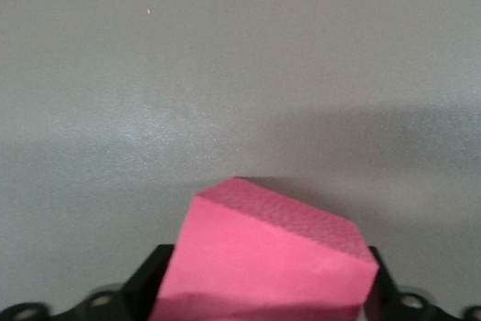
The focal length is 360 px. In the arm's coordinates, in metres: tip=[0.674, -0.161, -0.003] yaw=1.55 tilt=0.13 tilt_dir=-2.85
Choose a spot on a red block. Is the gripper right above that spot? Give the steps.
Red block: at (268, 269)
Where the gripper would land: (266, 269)
Error right in the picture ≈ 0.008 m
Error up in the picture ≈ 0.021 m
Picture right, in the arm's axes = (cos(yaw), sin(yaw)) = (cos(1.55), sin(1.55)) = (0.021, 1.000)
Picture up, in the arm's axes = (-sin(yaw), cos(yaw)) = (-1.000, 0.021)
Move = error right · picture right + error up · picture up = 0.008 · (0.021, 1.000) + 0.021 · (-1.000, 0.021) = (-0.021, 0.008) m
Target = tip + move = (0.674, -0.161) + (-0.021, 0.008) = (0.653, -0.153) m
Length of the move = √((-0.021)² + 0.008²) = 0.022 m
Lined up (within 0.02 m)? 0.022 ≥ 0.02, so no
